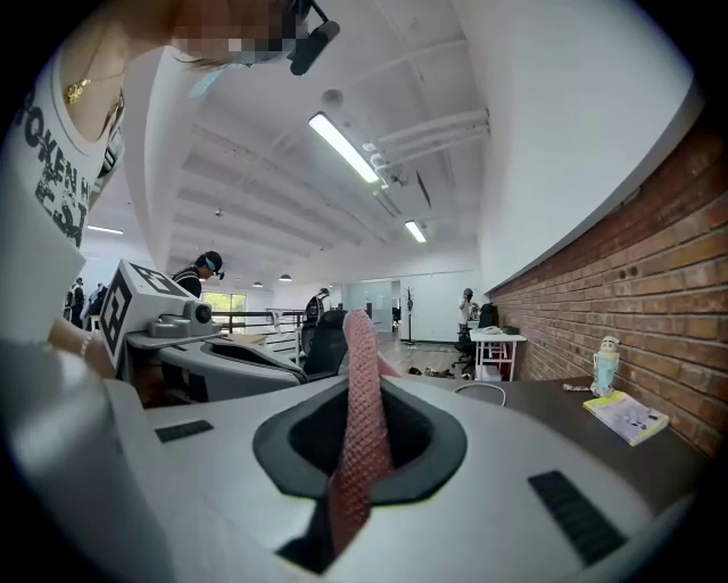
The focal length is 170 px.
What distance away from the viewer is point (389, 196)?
269.2 centimetres

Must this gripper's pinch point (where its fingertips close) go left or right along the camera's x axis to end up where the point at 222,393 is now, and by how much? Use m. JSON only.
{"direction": "left", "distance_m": 0.076}

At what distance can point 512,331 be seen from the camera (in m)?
1.76

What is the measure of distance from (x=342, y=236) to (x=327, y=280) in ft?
5.94

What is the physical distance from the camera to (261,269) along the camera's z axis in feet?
18.49

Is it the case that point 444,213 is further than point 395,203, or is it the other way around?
point 444,213

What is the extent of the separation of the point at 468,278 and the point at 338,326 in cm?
454.2

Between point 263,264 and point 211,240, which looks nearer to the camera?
point 211,240

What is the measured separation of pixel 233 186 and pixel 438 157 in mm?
3675

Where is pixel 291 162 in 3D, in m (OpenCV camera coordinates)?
(-1.218, -2.059, 2.291)

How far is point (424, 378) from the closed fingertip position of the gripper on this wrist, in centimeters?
86.5

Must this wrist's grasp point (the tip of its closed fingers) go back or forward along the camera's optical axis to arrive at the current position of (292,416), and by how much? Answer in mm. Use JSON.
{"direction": "back", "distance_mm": 51}

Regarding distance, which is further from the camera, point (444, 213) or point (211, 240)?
point (211, 240)

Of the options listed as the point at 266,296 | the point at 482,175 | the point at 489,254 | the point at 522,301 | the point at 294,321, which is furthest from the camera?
the point at 266,296

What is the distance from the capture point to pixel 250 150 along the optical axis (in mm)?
1788

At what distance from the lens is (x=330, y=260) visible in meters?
6.37

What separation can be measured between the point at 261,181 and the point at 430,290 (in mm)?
5310

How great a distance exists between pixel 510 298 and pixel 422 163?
2457 millimetres

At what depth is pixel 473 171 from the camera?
2.20 meters

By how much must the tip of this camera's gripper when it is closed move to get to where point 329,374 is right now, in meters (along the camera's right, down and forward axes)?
(-0.266, 0.568, 1.057)

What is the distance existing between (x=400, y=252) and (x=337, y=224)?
91.48 inches

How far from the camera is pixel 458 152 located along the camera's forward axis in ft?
6.24

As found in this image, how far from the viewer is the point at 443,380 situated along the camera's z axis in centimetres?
75.4

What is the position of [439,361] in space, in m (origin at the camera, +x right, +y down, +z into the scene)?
(1.591, 1.585, 3.426)

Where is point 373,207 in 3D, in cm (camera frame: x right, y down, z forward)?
(16.9, -197.2, 394.0)

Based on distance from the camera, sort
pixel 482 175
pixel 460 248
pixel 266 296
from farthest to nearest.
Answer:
pixel 266 296, pixel 460 248, pixel 482 175

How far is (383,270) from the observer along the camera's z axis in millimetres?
5982
